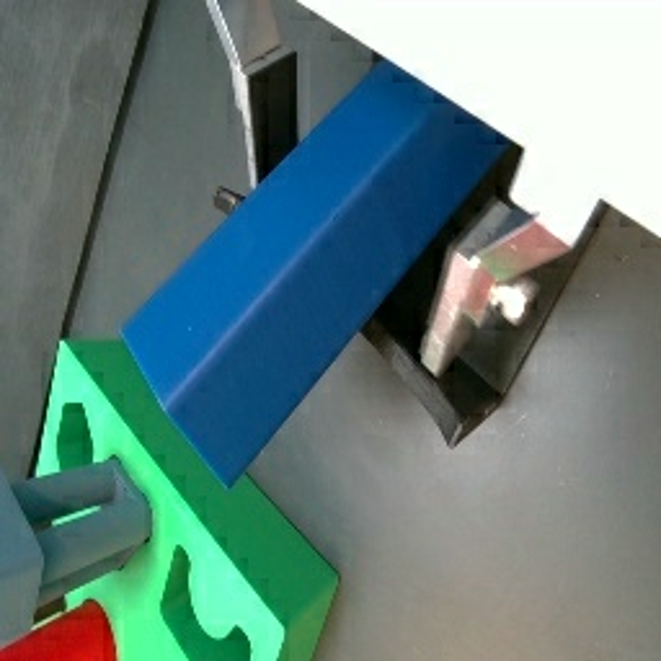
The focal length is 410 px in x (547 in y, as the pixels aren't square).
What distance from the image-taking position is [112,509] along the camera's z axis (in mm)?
219

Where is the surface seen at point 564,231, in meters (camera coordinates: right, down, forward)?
(0.055, -0.018, 0.092)

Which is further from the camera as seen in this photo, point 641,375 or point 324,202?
point 641,375

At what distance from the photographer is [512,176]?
0.557ft

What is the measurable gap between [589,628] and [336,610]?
0.121 m

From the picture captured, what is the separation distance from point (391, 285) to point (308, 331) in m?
0.031

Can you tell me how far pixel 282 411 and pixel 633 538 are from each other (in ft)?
0.467

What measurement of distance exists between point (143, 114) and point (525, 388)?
0.314 metres

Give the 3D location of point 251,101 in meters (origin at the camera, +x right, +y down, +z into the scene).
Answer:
(-0.024, -0.058, 0.134)

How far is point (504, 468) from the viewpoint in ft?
0.585

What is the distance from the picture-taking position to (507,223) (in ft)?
0.346

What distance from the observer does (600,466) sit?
0.523ft

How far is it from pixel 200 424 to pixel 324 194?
58 mm

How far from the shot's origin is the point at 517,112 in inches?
2.68

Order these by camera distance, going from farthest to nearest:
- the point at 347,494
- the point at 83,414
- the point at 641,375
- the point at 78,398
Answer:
the point at 83,414 > the point at 78,398 > the point at 347,494 > the point at 641,375

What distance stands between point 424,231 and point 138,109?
0.291 metres

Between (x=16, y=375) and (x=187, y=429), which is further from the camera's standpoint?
(x=16, y=375)

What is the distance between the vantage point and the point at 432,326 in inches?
5.22

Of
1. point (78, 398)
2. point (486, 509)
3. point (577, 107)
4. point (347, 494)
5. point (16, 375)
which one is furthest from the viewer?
point (16, 375)

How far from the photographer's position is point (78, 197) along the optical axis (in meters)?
0.342

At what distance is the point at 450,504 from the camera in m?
0.191

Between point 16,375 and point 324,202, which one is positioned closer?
point 324,202

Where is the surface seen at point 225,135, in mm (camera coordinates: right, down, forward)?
(-65, -100, 272)
